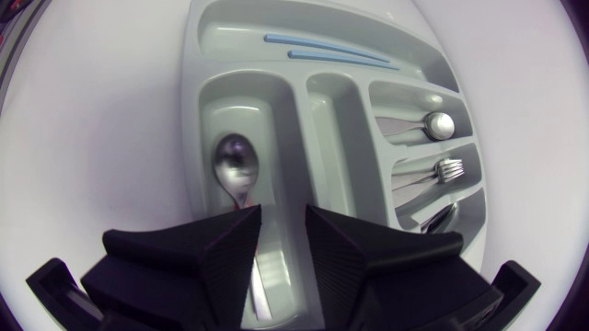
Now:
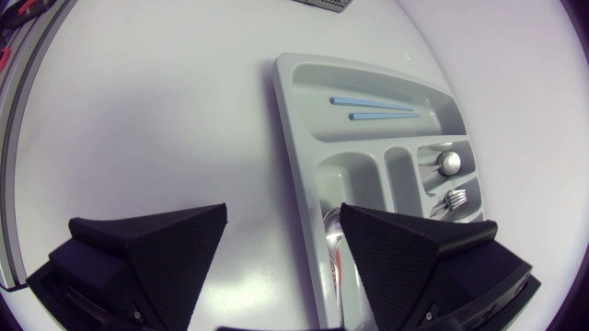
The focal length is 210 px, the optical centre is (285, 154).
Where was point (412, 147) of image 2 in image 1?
[362, 78]
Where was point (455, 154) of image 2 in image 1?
[446, 116]
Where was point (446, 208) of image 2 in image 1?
[435, 177]
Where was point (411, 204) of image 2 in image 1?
[364, 153]
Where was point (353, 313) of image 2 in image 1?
[281, 299]
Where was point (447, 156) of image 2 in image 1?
[436, 117]
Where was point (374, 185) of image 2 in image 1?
[293, 115]
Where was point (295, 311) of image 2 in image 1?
hidden
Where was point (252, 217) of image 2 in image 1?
[149, 150]
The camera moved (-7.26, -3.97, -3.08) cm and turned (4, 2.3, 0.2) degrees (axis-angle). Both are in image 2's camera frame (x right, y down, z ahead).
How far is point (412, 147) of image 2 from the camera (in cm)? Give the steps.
In image 1: (362, 78)
Lens distortion: too large to triangulate
Depth ≈ 17.9 cm
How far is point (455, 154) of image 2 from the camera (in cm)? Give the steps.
In image 1: (446, 116)
Lens distortion: too large to triangulate
Depth ≈ 27.7 cm
